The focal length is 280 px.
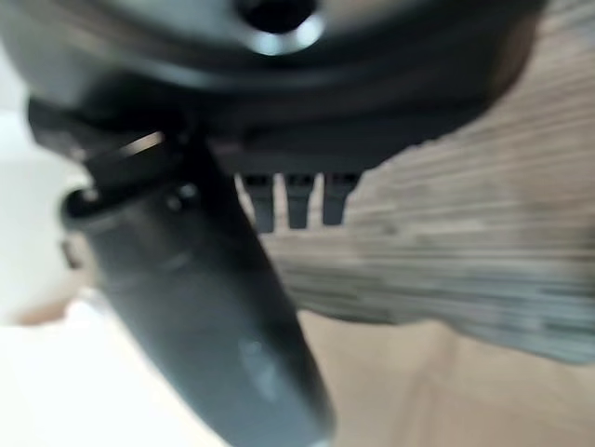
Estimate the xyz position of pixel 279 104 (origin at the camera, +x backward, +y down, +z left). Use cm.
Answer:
(-6.4, -3.0, 0.4)

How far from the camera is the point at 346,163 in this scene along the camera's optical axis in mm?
81

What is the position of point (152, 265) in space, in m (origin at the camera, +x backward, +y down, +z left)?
(-0.065, 0.007, 0.034)

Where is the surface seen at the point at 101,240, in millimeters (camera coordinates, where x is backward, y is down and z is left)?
(-62, 1, 44)

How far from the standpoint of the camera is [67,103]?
66 mm

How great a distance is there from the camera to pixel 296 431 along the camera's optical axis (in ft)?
0.297

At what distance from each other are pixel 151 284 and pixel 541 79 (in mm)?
640

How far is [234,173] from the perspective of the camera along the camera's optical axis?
87mm

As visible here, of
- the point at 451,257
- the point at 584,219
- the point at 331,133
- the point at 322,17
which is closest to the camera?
the point at 322,17

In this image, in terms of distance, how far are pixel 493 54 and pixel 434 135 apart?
21 mm

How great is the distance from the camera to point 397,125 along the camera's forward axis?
0.233 feet

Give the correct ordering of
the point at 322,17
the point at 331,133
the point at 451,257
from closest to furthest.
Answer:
the point at 322,17, the point at 331,133, the point at 451,257

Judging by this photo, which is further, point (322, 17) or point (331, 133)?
point (331, 133)

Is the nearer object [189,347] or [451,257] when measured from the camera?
[189,347]

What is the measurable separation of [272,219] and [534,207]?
612 mm

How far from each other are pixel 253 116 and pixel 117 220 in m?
0.039

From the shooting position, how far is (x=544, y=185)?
494 millimetres

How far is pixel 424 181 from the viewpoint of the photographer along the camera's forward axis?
25.30 inches

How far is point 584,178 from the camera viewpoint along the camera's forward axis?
17.79 inches

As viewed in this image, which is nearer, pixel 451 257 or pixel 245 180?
pixel 245 180

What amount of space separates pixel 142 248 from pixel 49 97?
0.142 ft

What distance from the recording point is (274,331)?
7.8cm

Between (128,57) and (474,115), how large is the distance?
80 millimetres
